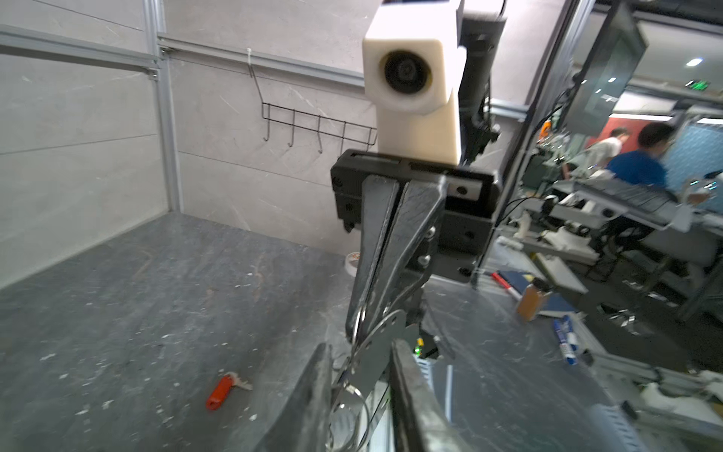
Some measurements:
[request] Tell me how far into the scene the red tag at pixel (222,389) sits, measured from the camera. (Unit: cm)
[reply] 39.8 centimeters
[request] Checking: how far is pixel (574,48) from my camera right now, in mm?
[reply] 562 millimeters
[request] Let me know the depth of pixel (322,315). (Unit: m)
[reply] 0.575 meters
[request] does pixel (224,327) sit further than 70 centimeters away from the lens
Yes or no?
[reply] no
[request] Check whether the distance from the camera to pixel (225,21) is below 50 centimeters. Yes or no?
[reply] no
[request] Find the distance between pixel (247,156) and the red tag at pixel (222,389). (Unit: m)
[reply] 0.605 meters
